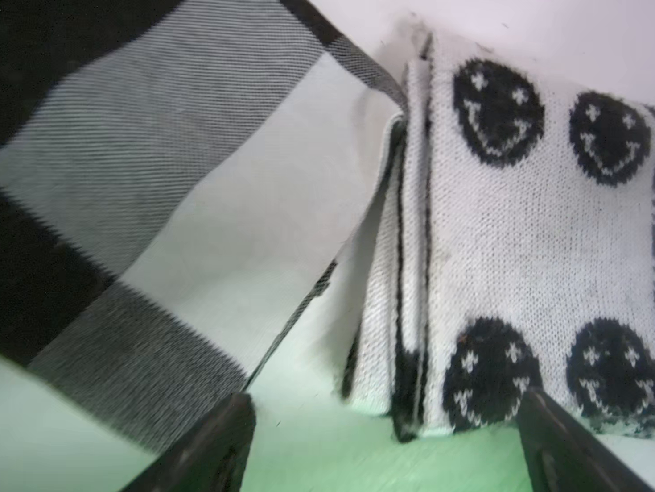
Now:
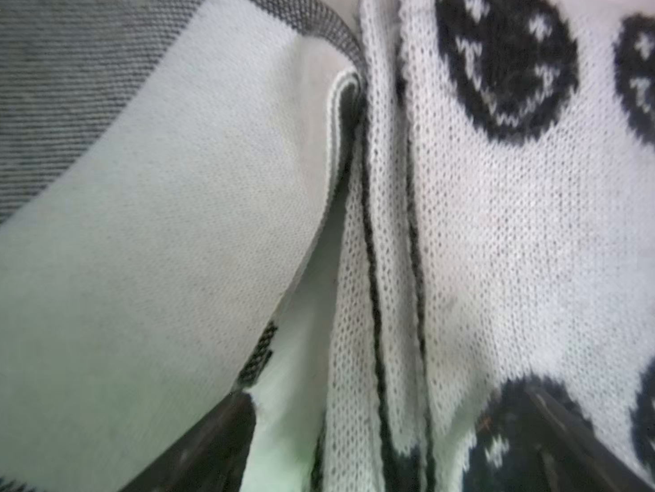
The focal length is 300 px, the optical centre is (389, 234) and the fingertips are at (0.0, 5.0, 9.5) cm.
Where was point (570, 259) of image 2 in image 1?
[530, 246]
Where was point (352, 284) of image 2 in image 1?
[386, 243]
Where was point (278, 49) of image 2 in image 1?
[354, 94]
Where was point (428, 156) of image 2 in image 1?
[441, 167]
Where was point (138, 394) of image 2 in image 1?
[260, 286]
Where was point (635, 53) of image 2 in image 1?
[585, 117]
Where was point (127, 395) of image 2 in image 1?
[255, 284]
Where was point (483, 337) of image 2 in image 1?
[466, 286]
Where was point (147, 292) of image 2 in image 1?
[270, 226]
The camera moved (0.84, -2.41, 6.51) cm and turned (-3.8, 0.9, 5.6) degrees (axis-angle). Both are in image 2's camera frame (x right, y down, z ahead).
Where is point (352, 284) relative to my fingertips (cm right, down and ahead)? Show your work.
Match in image 1: (386, 243)
Lens distortion: small
Corrected for the turn = (386, 243) rotated by (3.8, -0.9, -5.6) degrees = (381, 224)
Parallax in y = 224 − 284 = -60 px
Pixels from centre = 224 − 234 = -10 px
Depth = (focal length × move down − pixels from centre × move ahead) / parallax = (300 × (-2.41) − (-10) × 6.51) / (-60) = (-723 − (-65.1)) / (-60) = -657.9 / (-60) = 11.0 cm
Right of the camera = (x − centre x) × depth / focal length = (352 − 389) × 11.0 / 300 = -1.4 cm
Down from the camera = (y − centre y) × depth / focal length = (284 − 234) × 11.0 / 300 = 1.8 cm
Offset = (right, down, depth) − fingertips = (-1.4, 1.8, 11.0) − (0.0, 5.0, 9.5) = (-1.4, -3.2, 1.5) cm
If I closed now, would that point be between the fingertips? no
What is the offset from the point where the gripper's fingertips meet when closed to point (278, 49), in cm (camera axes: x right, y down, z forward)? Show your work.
Match in image 1: (354, 94)
Lens distortion: small
Corrected for the turn = (354, 94) rotated by (3.8, -0.9, -5.6) degrees = (333, 73)
Parallax in x = 333 − 278 = 55 px
Pixels from centre = 333 − 389 = -56 px
Depth = (focal length × move right − pixels from centre × move ahead) / parallax = (300 × 0.84 − (-56) × 6.51) / 55 = (252 − (-364.56)) / 55 = 616.56 / 55 = 11.2 cm
Right of the camera ≈ -4.2 cm
Down from the camera ≈ -6.5 cm
Offset = (right, down, depth) − fingertips = (-4.2, -6.5, 11.2) − (0.0, 5.0, 9.5) = (-4.2, -11.5, 1.7) cm
If I closed now, would that point be between the fingertips? no
